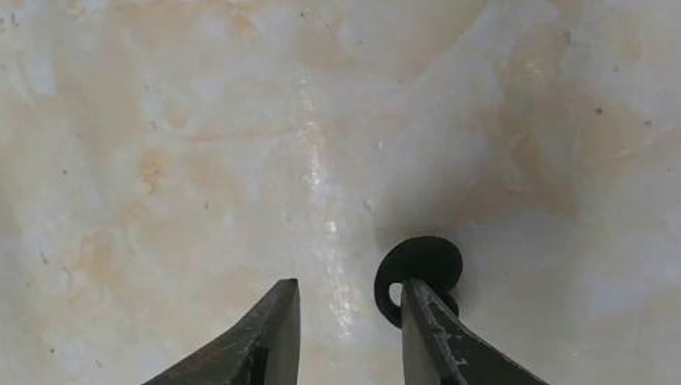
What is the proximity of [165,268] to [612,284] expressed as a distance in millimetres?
141

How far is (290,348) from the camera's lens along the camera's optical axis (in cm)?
12.2

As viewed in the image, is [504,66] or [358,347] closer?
[504,66]

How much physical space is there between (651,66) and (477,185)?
0.047 metres

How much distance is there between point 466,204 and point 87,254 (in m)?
0.145

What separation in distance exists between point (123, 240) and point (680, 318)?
174mm

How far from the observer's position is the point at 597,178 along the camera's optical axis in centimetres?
13.6

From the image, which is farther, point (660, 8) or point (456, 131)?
point (456, 131)

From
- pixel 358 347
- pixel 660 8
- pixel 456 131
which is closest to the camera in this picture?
pixel 660 8

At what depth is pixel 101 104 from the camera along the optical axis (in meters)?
0.201

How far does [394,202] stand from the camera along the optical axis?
0.527ft

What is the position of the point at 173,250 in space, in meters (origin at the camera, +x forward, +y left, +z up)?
(0.202, 0.056, -0.020)

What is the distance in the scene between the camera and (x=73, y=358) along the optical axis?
24.2 centimetres

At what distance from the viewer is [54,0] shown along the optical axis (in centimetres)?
20.0

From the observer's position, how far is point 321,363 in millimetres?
185

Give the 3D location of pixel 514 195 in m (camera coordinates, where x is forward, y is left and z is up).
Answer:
(0.145, -0.043, -0.001)

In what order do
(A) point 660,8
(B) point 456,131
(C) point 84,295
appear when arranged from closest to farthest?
(A) point 660,8 → (B) point 456,131 → (C) point 84,295

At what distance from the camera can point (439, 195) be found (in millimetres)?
154

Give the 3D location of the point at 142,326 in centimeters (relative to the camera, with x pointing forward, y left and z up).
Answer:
(21.8, 7.1, -4.9)

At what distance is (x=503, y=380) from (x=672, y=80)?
0.080 m

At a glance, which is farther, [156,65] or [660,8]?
[156,65]

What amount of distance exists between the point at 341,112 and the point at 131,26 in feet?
0.248

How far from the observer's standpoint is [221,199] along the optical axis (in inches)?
7.38
